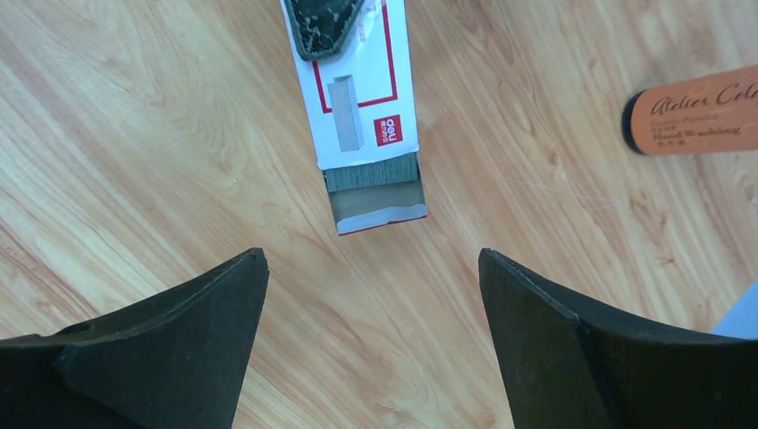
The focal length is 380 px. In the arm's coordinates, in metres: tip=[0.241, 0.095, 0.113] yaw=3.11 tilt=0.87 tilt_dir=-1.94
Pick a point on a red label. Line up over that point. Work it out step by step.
Red label: at (388, 127)
Where the gripper would land: (310, 231)
Gap right in the image ≈ 0.007 m
Gap up in the image ≈ 0.048 m
Image right, in the arm's axes = (cos(yaw), sin(yaw)) = (cos(3.11), sin(3.11)) = (-1.000, 0.032)
Image up, in the arm's axes = (-sin(yaw), cos(yaw)) = (-0.032, -1.000)
Move = gap right * image right + gap up * image up = 0.007 * (-1.000, 0.032) + 0.048 * (-0.032, -1.000) = (-0.009, -0.048) m
Target = tip + move = (0.241, 0.095) + (-0.009, -0.048) = (0.232, 0.047) m
Length of the move = sqrt((-0.009)^2 + (-0.048)^2) = 0.049 m
Already lined up (within 0.02 m)? 0.049 >= 0.02, so no
